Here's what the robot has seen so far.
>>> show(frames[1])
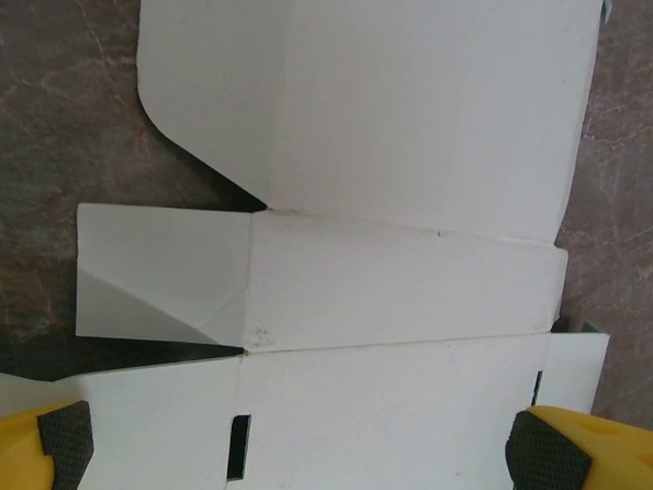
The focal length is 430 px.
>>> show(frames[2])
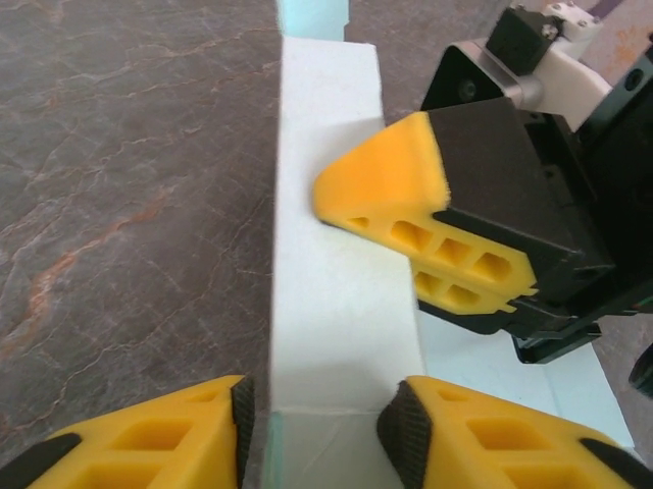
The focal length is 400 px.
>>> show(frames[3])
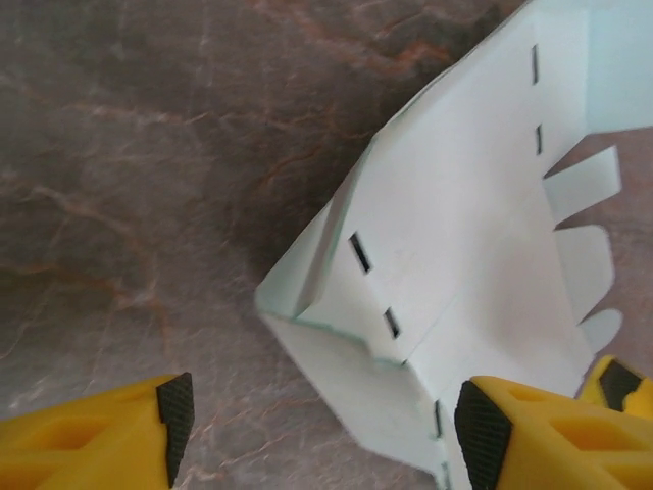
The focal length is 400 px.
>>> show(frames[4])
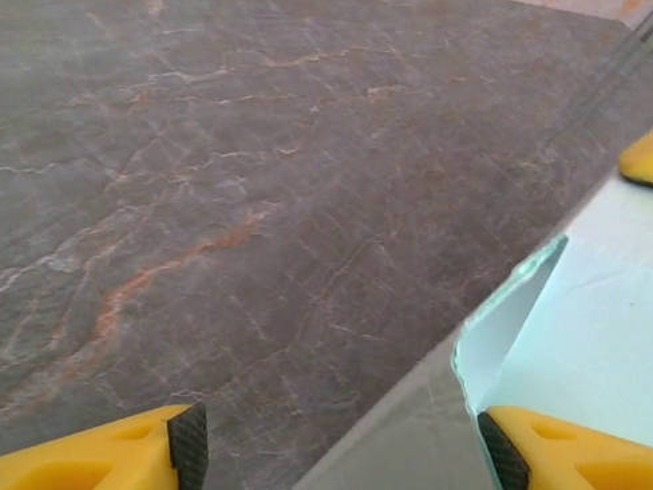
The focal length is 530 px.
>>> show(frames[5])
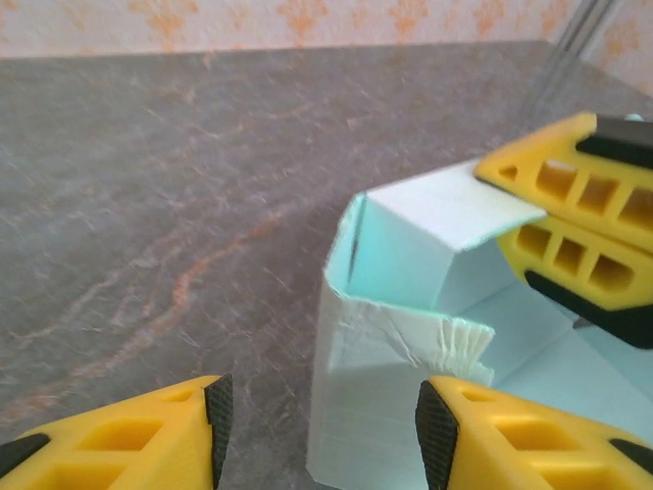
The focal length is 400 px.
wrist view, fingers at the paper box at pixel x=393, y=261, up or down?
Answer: Up.
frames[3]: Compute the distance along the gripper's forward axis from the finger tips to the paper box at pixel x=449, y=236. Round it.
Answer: 4 in.
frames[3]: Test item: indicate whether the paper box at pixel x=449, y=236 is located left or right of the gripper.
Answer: Right.
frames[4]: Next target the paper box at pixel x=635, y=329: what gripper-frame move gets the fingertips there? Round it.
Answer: 2 in to the right / 0 in up / 1 in forward.
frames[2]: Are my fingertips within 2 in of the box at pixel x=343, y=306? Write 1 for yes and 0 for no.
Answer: 1
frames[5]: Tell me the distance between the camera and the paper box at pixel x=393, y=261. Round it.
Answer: 5 in.
